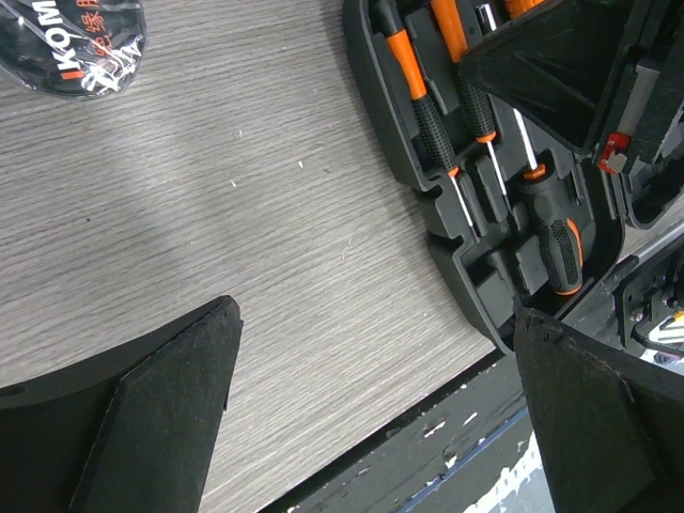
1. find the forward offset of the knurled black grip near 437,143 from the fingertips along the approach axis
11.9 centimeters
2. To center the gripper on the knurled black grip near 437,143, go left or right?
right
